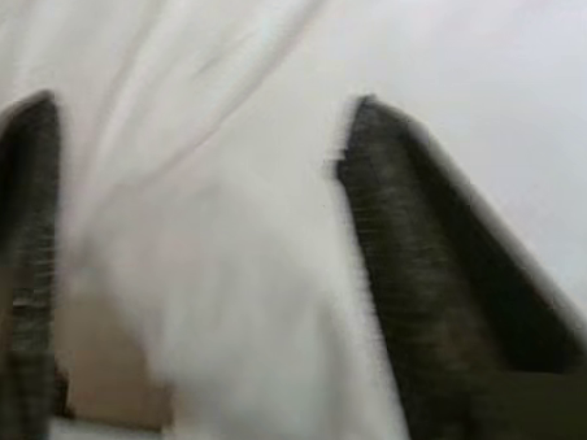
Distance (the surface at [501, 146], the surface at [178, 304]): 0.191 m
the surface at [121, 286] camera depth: 0.490 m
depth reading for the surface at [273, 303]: 0.434 m
